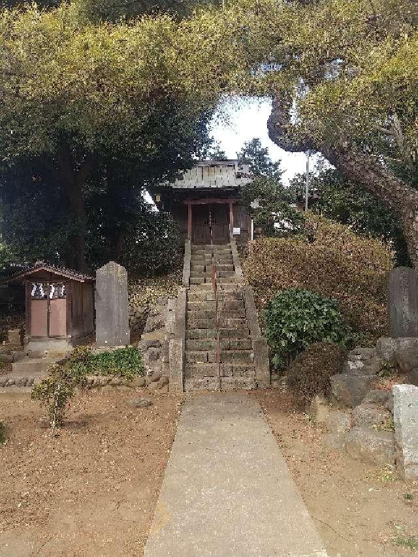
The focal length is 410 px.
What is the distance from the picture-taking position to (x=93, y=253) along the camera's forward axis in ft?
60.3

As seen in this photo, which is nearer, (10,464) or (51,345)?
(10,464)

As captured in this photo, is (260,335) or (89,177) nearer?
(260,335)

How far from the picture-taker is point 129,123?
1270cm

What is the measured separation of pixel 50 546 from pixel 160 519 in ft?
3.10

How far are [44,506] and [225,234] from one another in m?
19.4

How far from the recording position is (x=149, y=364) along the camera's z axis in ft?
32.5

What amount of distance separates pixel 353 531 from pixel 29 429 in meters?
5.03

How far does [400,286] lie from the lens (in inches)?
350

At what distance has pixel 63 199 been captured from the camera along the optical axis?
55.1ft

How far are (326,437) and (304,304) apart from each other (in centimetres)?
356

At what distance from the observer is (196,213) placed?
74.6 ft

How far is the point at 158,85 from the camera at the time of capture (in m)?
10.1

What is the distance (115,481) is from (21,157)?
12.2m

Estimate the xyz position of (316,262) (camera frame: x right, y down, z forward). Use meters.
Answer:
(3.08, -0.45, 11.80)

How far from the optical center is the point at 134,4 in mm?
13633

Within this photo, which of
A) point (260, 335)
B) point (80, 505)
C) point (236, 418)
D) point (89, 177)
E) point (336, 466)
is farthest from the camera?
point (89, 177)

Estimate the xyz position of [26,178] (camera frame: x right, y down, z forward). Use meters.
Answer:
(-6.97, -3.82, 15.76)

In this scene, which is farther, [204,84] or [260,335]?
[260,335]

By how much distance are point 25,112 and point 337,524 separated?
39.1 ft

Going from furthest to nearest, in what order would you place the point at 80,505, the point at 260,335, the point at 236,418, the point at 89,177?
the point at 89,177 > the point at 260,335 > the point at 236,418 > the point at 80,505

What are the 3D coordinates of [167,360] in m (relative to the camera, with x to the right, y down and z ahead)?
(-0.98, 1.95, 9.79)

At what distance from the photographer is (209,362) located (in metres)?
10.1
